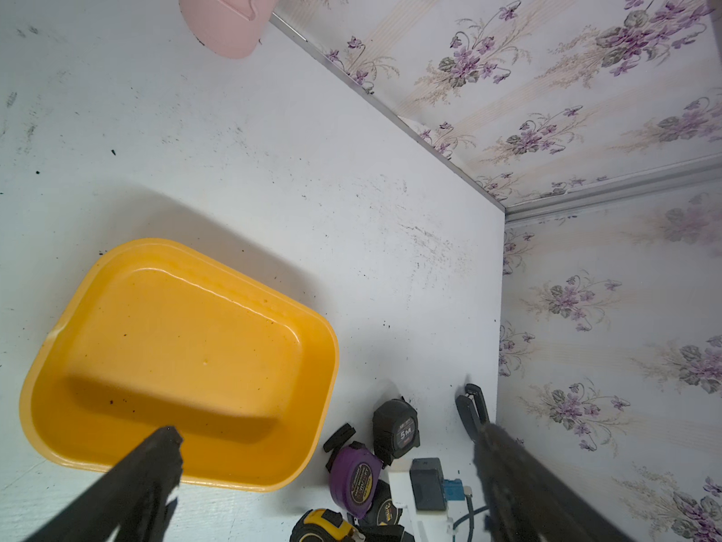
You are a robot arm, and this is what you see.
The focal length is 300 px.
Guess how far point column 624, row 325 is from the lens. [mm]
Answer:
648
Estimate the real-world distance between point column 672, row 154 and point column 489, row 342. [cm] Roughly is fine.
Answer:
45
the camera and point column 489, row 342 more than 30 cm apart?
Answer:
yes
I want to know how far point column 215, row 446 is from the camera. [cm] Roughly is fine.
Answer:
30
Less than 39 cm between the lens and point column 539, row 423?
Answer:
no
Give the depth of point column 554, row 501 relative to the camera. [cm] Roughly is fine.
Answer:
7
